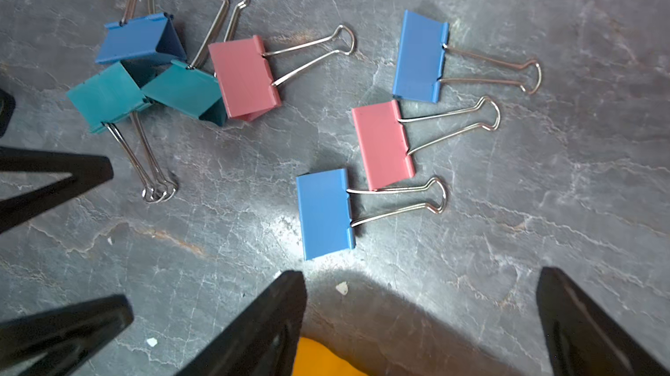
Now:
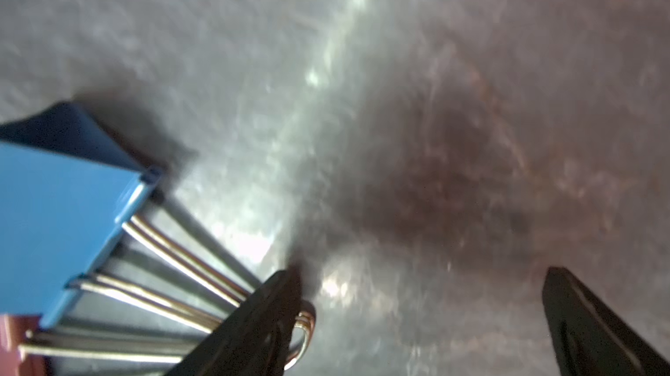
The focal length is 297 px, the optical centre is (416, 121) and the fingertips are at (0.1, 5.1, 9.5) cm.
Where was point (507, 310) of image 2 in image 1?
[631, 144]
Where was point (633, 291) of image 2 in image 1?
out of view
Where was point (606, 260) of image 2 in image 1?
out of view
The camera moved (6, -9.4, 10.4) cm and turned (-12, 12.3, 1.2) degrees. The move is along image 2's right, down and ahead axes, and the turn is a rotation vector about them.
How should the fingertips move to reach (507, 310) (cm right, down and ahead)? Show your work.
Same point in image 1: (631, 144)
Lens distortion: small
Without the rotation = (631, 144) rotated by (12, -12.3, -1.2) degrees = (546, 79)
Shift in y = 79 - 310 = -231 px
Pixels from centre = 79 - 121 = -42 px
Depth = (focal length · move down - pixels from centre · move ahead) / shift = (297 · (-9.4) - (-42) · 10.4) / (-231) = (-2791.8 - (-436.8)) / (-231) = -2355 / (-231) = 10.2 cm
Right of the camera ≈ 3.1 cm
Down from the camera ≈ 6.1 cm
From the fingertips = (right, down, depth) - fingertips = (3.1, 6.1, 10.2) - (0.1, 5.1, 9.5) = (3.0, 1.0, 0.7) cm
Would the fingertips close on that exact spot? maybe
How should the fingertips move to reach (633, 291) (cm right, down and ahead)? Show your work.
Same point in image 1: out of view, so can't triangulate
Depth by eye ≈ 10.9 cm
Right of the camera ≈ 8.0 cm
Down from the camera ≈ 5.9 cm
From the fingertips = (right, down, depth) - fingertips = (8.0, 5.9, 10.9) - (0.1, 5.1, 9.5) = (7.9, 0.8, 1.4) cm
Would the fingertips close on that exact spot? no
